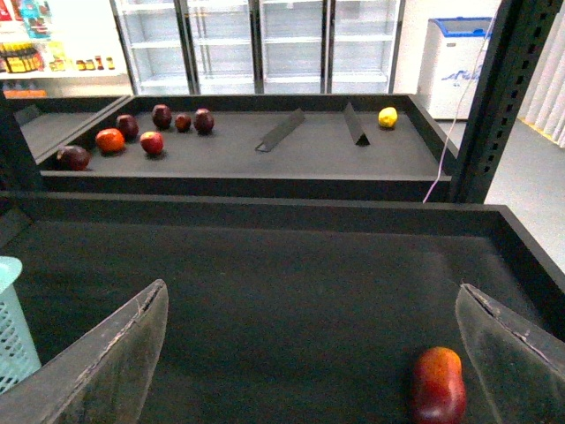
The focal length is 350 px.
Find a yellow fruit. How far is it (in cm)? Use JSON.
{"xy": [387, 115], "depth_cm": 130.3}
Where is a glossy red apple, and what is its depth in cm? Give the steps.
Position in the image: (152, 139)
Opposite edges: (140, 143), (163, 143)
Size in pixels = 163 - 140 = 23 px
Actual size ~ 7.1 cm
Distance = focal length * actual size / size in pixels = 350 * 7.1 / 23 = 108.0 cm
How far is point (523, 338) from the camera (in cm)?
7.6
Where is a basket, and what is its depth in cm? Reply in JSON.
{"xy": [18, 355], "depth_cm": 43.1}
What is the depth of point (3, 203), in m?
0.821
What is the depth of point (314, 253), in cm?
73.6
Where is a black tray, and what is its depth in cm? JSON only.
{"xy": [309, 304], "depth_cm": 62.3}
